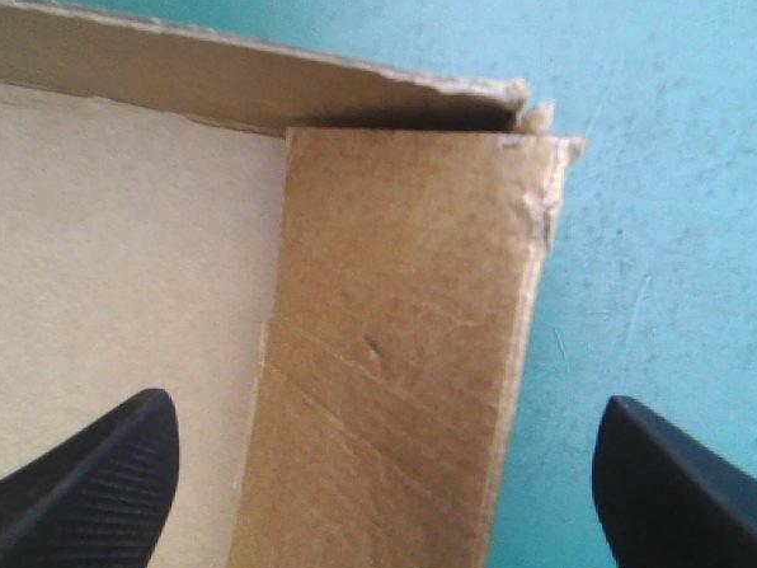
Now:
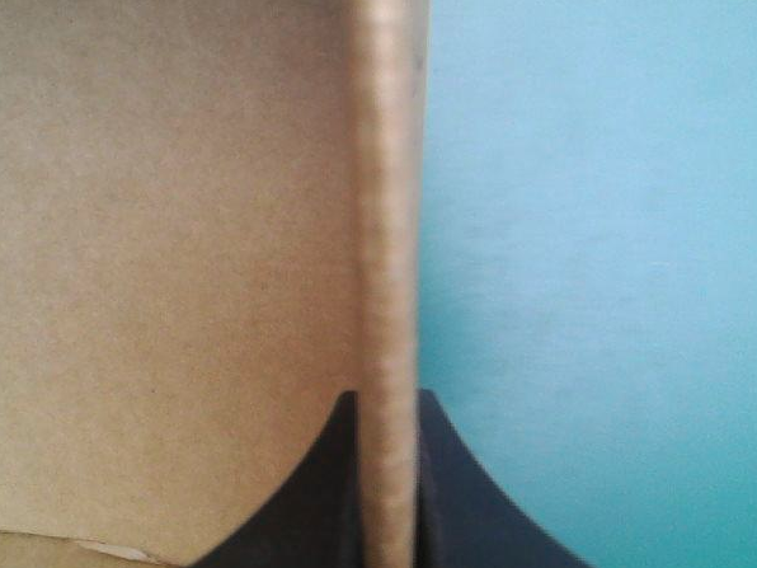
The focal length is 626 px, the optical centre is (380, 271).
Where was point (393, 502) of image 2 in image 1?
moved
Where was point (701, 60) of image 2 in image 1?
out of view
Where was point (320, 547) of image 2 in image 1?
on the gripper
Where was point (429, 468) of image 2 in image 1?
on the gripper
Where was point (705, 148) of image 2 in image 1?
out of view
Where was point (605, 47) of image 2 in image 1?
out of view
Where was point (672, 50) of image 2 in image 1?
out of view
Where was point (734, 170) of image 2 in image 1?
out of view
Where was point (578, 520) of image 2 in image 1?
out of view
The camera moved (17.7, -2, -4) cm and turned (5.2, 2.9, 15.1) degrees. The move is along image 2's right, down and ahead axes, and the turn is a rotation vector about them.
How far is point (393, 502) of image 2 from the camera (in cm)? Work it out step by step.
In image 1: it moved, so can't triangulate
Depth by eye ≈ 8.2 cm
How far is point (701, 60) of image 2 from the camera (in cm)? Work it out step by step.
In image 1: out of view, so can't triangulate
Depth by eye ≈ 18.0 cm
